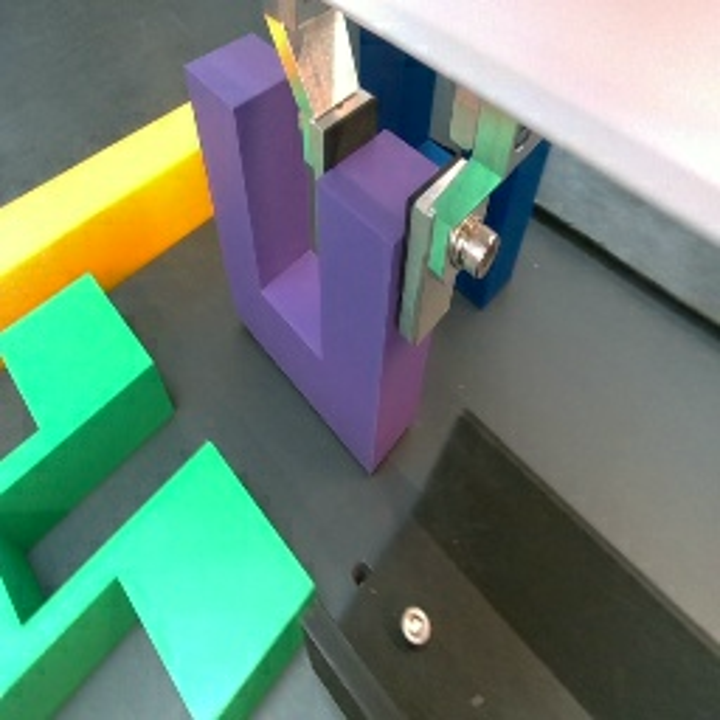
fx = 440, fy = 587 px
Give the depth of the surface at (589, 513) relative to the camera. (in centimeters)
19 centimeters.
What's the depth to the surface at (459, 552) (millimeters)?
It's 171 millimeters away.
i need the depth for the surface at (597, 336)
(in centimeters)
Around 24 centimeters.
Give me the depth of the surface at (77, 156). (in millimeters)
It's roughly 289 millimeters from the lens.
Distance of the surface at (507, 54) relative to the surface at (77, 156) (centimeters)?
About 31 centimeters.
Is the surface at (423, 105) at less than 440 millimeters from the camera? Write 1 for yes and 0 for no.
1
